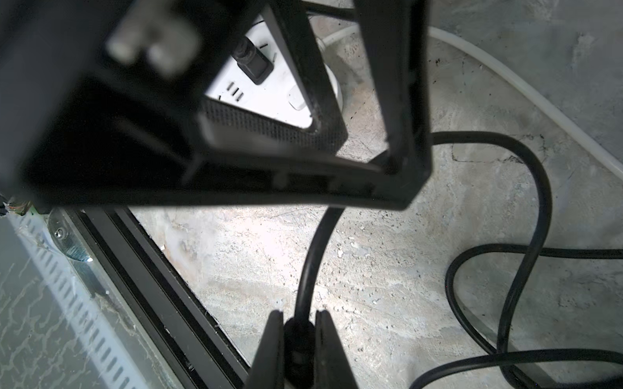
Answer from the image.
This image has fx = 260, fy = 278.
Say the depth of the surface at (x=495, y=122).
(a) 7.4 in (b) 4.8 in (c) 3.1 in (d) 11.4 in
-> a
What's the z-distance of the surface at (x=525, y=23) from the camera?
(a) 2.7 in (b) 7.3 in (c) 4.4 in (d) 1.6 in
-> b
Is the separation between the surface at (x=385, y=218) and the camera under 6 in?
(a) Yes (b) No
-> b
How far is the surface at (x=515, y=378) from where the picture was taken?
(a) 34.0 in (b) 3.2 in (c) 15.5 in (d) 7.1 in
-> d
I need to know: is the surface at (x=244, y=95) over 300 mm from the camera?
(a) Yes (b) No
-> b
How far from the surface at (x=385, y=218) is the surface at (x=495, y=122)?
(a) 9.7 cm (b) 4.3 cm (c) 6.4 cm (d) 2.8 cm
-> a
